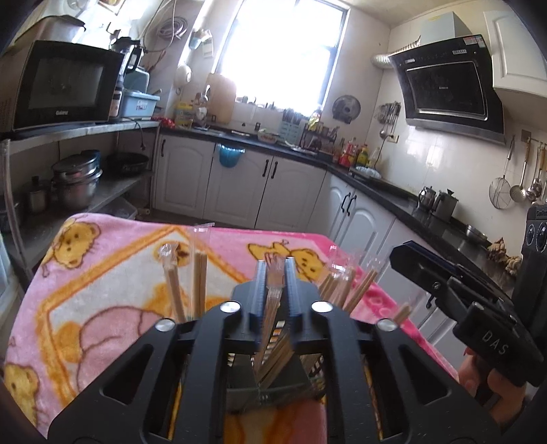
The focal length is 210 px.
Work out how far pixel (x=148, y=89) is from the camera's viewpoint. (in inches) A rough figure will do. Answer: The camera is 50 in from pixel (x=148, y=89).
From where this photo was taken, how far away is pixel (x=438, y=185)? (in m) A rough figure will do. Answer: Its depth is about 1.05 m.
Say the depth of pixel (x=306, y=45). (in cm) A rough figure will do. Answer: Close to 163 cm.
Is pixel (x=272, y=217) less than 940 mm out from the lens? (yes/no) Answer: no
